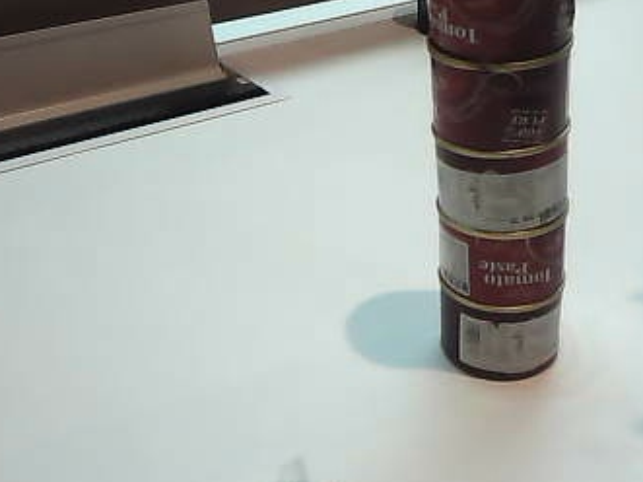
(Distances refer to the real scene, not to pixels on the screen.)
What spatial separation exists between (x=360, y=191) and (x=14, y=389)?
22.4 cm

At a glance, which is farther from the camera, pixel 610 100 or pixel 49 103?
pixel 49 103

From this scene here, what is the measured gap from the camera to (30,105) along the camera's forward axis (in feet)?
2.239

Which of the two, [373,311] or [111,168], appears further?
[111,168]

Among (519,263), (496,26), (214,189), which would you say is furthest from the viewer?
(214,189)

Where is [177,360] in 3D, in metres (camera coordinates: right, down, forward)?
(-0.063, 0.052, 0.402)

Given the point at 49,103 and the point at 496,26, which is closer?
the point at 496,26

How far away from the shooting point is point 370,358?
0.392 meters

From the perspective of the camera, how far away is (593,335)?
1.289ft

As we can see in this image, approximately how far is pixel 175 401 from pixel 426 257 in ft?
0.495

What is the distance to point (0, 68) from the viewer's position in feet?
2.174

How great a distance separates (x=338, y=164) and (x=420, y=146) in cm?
5.7

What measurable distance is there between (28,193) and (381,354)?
0.901ft

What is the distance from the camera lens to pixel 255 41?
0.794 metres

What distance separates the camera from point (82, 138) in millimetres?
628

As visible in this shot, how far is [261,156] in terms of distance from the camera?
1.905 feet

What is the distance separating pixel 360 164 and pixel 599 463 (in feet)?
0.916

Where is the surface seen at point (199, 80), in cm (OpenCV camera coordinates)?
(-9.9, -13.0, 71.6)

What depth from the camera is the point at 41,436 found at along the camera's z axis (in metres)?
0.368

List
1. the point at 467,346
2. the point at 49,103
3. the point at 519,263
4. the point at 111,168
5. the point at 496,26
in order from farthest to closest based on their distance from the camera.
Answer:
the point at 49,103, the point at 111,168, the point at 467,346, the point at 519,263, the point at 496,26

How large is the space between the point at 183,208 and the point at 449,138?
9.49 inches

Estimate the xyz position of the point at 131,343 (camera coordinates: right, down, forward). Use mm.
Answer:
(-86, 46, 417)

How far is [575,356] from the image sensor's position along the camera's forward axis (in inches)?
15.03
